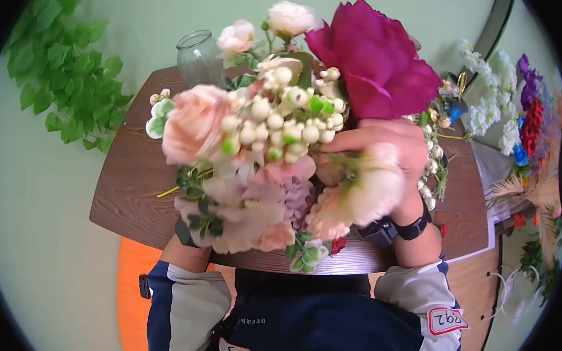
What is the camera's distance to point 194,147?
0.11m

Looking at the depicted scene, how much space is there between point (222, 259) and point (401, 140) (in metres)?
0.33

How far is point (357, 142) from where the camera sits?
12.8 centimetres

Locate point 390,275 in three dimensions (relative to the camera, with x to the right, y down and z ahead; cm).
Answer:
(20.0, 18.2, 27.9)

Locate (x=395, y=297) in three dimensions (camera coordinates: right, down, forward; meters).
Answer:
(0.195, 0.209, 0.241)

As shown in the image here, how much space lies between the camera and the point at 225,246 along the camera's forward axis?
0.467 ft

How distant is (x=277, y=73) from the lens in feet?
0.32

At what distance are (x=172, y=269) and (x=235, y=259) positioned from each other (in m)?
0.11

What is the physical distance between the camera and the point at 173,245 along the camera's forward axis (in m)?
0.28

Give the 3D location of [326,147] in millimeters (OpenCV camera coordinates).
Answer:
(34, -21, 144)

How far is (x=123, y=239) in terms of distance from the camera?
2.033 feet

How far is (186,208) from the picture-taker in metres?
0.13

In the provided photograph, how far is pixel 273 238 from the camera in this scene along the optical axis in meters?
0.15

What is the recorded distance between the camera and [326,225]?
0.14m

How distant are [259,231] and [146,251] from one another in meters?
0.76
